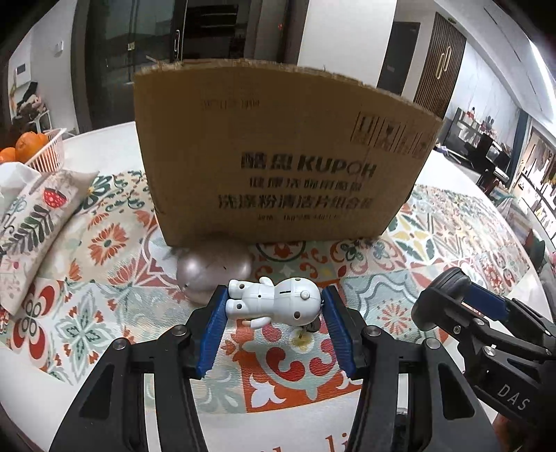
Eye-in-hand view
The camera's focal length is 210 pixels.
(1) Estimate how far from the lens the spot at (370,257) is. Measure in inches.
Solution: 8.2 in
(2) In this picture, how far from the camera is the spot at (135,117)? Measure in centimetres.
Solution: 9.0 cm
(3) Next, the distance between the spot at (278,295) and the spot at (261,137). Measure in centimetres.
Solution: 9.0 cm
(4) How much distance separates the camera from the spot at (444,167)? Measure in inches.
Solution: 20.5 in
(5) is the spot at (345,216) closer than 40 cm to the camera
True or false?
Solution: true
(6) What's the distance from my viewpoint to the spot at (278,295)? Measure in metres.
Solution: 0.109 m
